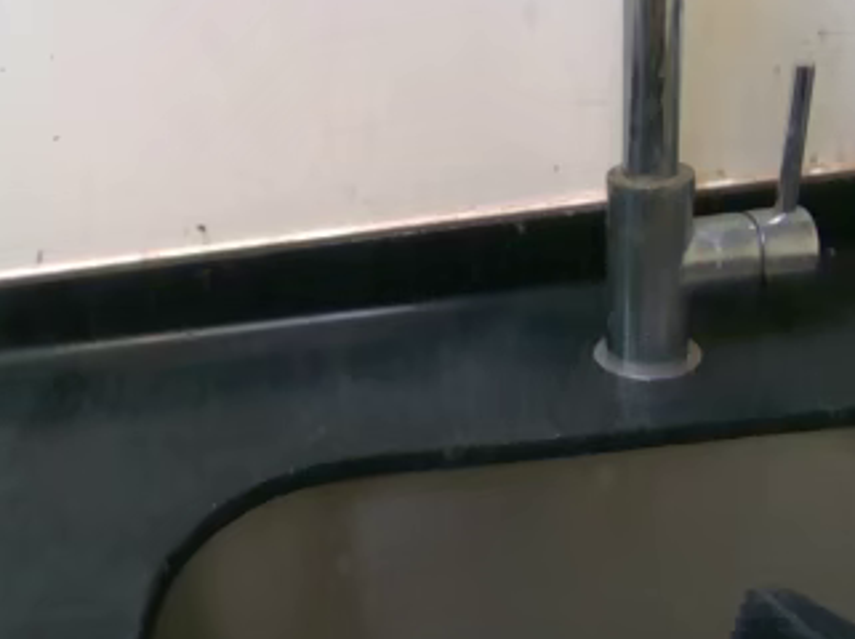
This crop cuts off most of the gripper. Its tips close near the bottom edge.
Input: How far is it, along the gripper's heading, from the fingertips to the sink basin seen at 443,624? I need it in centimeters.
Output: roughly 21.4 cm
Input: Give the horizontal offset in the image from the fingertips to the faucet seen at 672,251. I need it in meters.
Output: 0.151 m right
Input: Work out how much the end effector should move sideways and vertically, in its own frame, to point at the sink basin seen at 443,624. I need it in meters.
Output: 0.059 m right / 0.240 m down
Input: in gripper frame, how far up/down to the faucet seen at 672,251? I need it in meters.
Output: 0.077 m down
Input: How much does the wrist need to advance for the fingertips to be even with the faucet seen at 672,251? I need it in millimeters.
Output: roughly 271 mm
